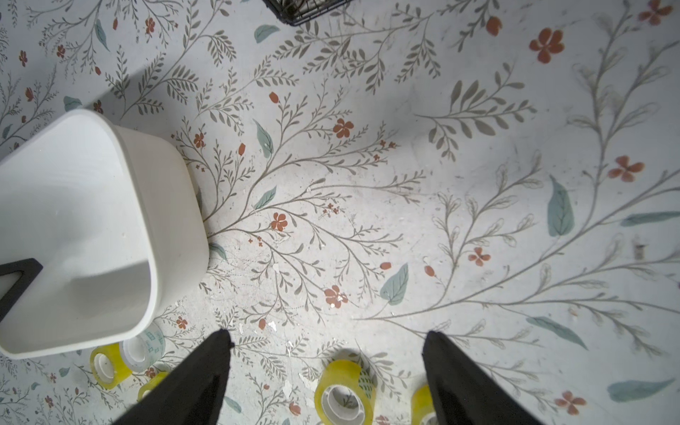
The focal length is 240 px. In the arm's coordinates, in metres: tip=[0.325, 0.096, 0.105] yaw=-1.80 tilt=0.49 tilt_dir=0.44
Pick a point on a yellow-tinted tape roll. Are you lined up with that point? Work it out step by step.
Yellow-tinted tape roll: pixel (343, 381)
Spot straight below the gripper: (370, 266)
Error right in the image ≈ -0.017 m
Error up in the image ≈ -0.084 m
Image right, in the arm's axes = (cos(yaw), sin(yaw)) = (cos(-1.80), sin(-1.80)) = (-0.227, -0.974)
Image up, in the arm's axes = (-sin(yaw), cos(yaw)) = (0.974, -0.227)
Move = error right * image right + error up * image up = -0.017 * (-0.227, -0.974) + (-0.084) * (0.974, -0.227) = (-0.078, 0.036) m
Goal = tip + move = (0.325, 0.096) + (-0.078, 0.036) = (0.247, 0.132) m
Length of the move = sqrt((-0.078)^2 + 0.036^2) = 0.086 m
Lined up (within 0.02 m)? 0.086 >= 0.02, so no
